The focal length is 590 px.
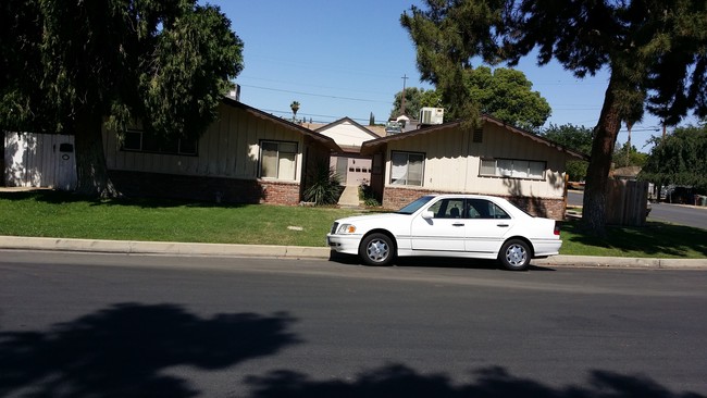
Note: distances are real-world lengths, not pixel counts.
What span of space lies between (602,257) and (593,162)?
4.60 meters

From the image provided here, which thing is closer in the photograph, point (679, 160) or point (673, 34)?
point (673, 34)

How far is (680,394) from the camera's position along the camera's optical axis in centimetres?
482

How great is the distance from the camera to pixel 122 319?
6309 millimetres

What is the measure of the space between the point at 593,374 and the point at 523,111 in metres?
58.3

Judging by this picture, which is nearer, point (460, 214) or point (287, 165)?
point (460, 214)

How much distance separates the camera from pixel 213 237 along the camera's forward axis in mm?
13281

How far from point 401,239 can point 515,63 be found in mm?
10680

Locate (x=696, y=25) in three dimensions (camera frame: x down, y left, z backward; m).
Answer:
(-3.93, -7.78, -13.32)

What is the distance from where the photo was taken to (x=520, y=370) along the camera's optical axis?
17.2 feet

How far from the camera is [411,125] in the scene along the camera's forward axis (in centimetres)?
4034

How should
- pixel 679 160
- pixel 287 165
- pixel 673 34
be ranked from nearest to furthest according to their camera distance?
pixel 673 34, pixel 287 165, pixel 679 160

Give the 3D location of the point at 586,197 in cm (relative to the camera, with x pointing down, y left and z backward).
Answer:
(-5, -702, -1769)

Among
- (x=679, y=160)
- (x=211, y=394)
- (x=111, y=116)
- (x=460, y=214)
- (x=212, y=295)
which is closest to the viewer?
(x=211, y=394)

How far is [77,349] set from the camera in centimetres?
522

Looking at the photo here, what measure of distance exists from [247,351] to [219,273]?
14.2 feet

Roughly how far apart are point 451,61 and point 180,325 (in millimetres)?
12272

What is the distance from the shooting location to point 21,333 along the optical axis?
5633 millimetres

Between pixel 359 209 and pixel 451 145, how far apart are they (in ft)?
15.7

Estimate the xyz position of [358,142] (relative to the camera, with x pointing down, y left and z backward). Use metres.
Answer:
(-4.24, -0.37, -44.44)

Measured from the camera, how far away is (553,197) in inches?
923

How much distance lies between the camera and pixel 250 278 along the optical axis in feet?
30.1

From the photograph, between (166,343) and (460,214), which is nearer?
(166,343)
